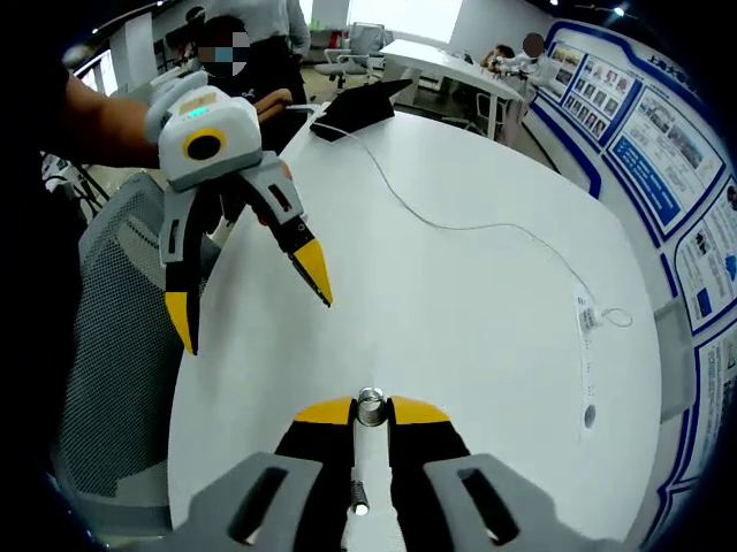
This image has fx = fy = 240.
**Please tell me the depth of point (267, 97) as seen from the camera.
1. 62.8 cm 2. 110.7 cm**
1

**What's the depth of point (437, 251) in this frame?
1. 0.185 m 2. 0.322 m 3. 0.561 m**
2

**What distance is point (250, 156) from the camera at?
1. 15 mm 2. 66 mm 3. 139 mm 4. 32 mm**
3

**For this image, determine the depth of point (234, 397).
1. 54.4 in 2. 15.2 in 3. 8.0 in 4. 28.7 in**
3

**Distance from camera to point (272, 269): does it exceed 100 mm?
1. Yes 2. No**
1

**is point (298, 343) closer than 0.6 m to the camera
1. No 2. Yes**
2

